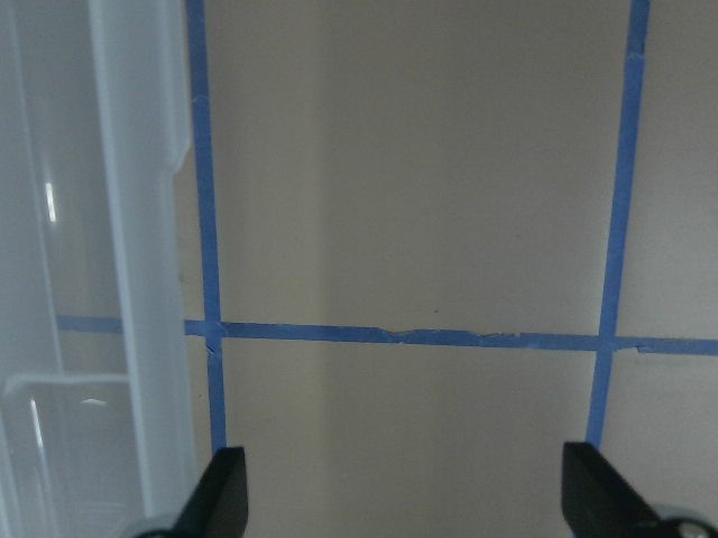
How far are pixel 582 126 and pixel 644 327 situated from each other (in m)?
0.125

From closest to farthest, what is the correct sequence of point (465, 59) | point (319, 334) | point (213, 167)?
1. point (465, 59)
2. point (213, 167)
3. point (319, 334)

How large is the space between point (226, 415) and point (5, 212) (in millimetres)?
182

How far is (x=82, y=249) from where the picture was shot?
313 millimetres

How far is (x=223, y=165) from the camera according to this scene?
0.974 feet

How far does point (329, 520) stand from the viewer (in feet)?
1.151

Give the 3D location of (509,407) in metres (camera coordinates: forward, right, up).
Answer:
(0.324, 0.093, -0.085)

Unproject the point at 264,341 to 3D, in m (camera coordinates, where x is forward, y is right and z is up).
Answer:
(0.322, -0.059, -0.044)

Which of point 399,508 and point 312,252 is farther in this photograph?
point 399,508

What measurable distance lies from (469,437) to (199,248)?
0.205 metres

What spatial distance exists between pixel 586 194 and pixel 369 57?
141mm

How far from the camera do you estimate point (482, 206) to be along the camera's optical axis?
0.296 metres

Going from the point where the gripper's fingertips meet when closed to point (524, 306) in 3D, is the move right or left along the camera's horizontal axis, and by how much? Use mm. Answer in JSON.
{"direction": "right", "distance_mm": 85}

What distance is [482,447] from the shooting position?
332 millimetres

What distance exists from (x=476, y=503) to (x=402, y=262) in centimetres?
17.0

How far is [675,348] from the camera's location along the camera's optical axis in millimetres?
310

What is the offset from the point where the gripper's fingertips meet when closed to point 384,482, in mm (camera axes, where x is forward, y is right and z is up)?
(181, 3, -81)

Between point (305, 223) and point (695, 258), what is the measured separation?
224 mm

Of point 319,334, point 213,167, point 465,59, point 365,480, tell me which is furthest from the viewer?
point 365,480

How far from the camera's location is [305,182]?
297 millimetres

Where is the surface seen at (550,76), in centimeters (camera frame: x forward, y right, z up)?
(27.7, 10.1, 10.4)

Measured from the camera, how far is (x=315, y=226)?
30.3cm

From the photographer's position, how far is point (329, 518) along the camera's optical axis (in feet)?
1.150

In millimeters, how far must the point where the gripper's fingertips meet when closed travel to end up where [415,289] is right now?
157

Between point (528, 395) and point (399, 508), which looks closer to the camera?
point (528, 395)

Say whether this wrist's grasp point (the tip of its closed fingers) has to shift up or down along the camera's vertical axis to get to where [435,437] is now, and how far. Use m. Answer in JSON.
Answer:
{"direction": "down", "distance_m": 0.049}
